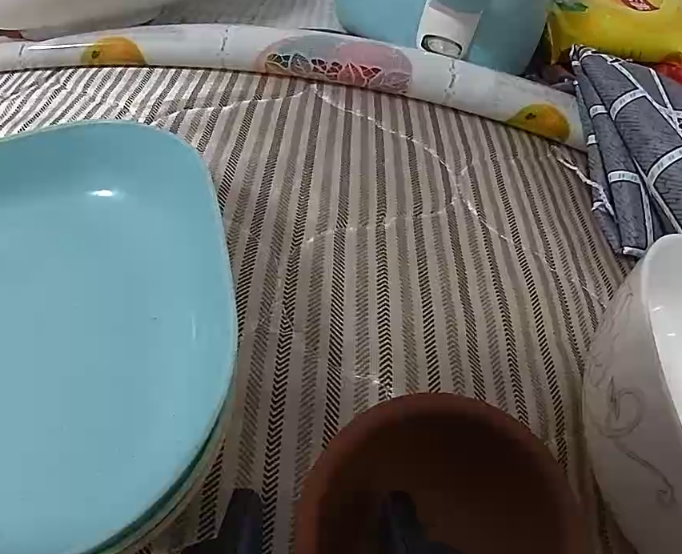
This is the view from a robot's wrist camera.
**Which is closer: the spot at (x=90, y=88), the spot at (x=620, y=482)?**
spot at (x=620, y=482)

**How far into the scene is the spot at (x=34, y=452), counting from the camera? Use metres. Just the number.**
0.102

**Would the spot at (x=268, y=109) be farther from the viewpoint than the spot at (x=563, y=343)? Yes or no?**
Yes.

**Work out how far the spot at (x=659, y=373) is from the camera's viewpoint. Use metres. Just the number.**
0.097

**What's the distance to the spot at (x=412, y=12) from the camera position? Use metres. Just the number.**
0.270

